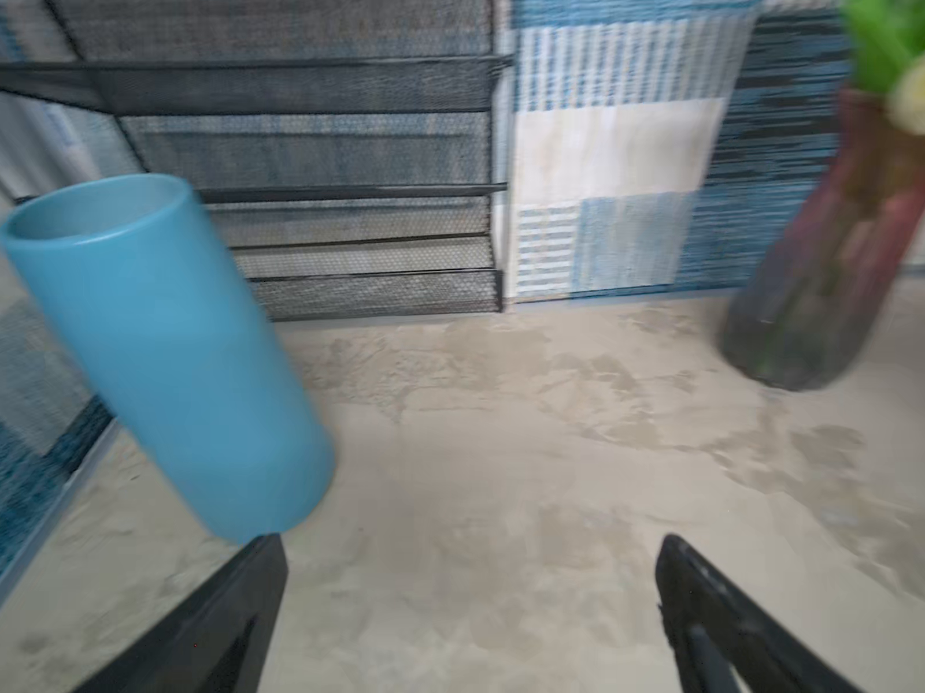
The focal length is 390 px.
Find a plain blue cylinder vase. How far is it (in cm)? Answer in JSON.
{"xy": [167, 360], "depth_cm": 18.1}
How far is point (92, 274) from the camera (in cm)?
15.2
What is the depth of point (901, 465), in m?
0.296
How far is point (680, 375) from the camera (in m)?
0.374
